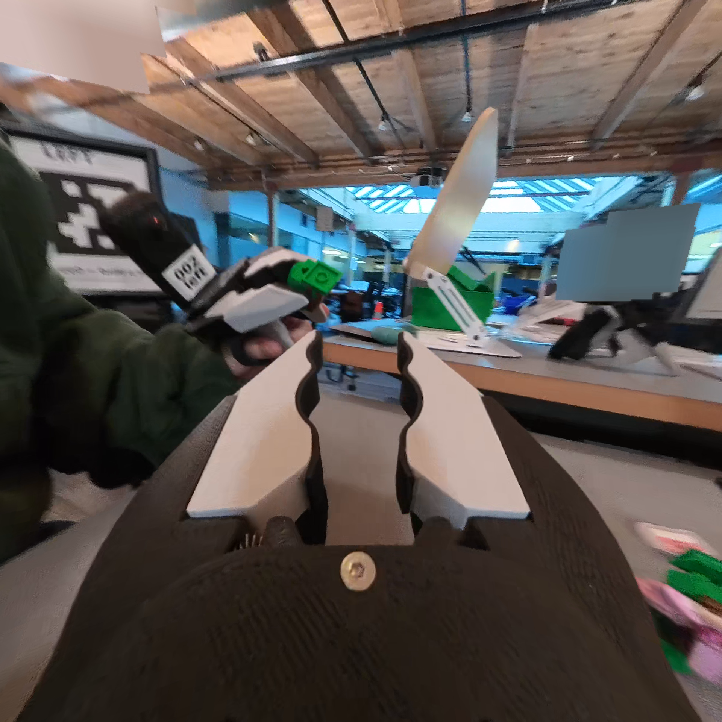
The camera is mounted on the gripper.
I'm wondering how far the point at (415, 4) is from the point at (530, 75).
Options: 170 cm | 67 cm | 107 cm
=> 170 cm
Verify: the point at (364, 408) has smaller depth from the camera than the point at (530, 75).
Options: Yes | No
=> Yes
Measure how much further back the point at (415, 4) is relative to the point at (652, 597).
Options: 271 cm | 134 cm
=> 271 cm
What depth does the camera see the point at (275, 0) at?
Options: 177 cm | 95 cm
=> 177 cm
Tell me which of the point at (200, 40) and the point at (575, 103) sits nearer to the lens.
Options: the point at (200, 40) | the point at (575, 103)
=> the point at (200, 40)
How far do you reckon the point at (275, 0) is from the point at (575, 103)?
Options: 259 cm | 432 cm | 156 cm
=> 432 cm
